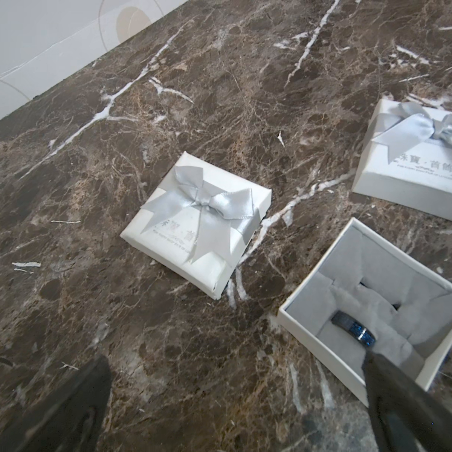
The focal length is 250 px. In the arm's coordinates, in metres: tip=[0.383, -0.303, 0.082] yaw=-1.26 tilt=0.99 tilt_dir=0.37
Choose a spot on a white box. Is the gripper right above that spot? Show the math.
White box: pixel (348, 375)
Where the gripper would land: (248, 371)
Offset right in the picture ~ 0.055 m
Offset up in the picture ~ -0.003 m
Picture right, in the arm's axes = (cos(yaw), sin(yaw)) = (cos(-1.26), sin(-1.26)) = (0.306, -0.952)
Picture up, in the arm's axes = (-sin(yaw), cos(yaw)) = (0.952, 0.306)
Move = offset right * picture right + offset up * picture up = 0.055 * (0.306, -0.952) + (-0.003) * (0.952, 0.306) = (0.014, -0.053) m
New position = tip + move = (0.383, -0.303) + (0.014, -0.053) = (0.397, -0.356) m
Length of the move = sqrt(0.014**2 + (-0.053)**2) = 0.055 m
Lined up (within 0.02 m)? 0.055 >= 0.02, so no
